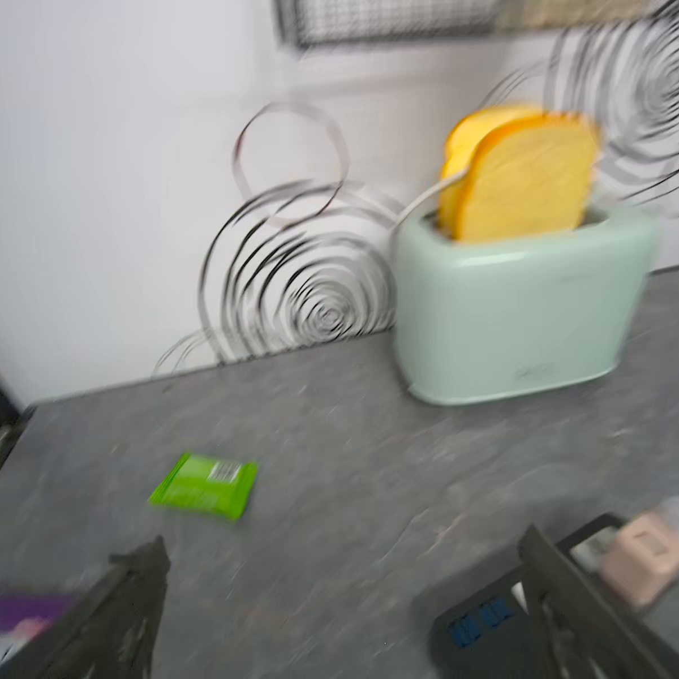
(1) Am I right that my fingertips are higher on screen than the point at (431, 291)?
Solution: no
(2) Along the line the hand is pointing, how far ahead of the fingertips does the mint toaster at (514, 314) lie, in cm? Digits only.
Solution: 24.1
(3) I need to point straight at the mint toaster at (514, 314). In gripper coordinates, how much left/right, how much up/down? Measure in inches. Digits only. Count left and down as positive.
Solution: -6.0, 1.6
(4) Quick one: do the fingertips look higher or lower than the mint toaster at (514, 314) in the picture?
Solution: lower
